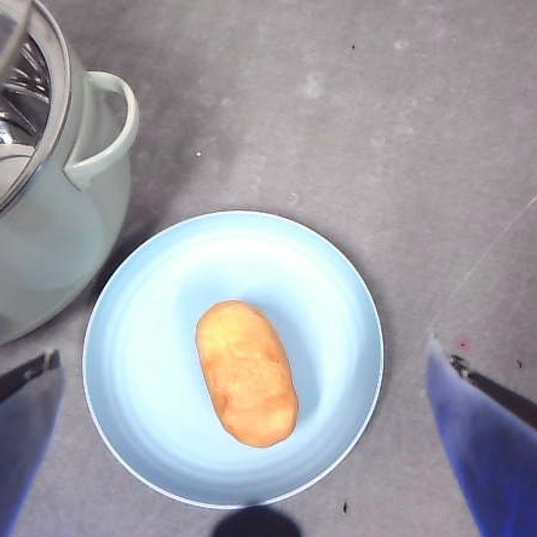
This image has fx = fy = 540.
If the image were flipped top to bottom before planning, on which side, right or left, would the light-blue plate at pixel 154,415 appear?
left
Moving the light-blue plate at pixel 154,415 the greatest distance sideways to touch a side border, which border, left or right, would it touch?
right
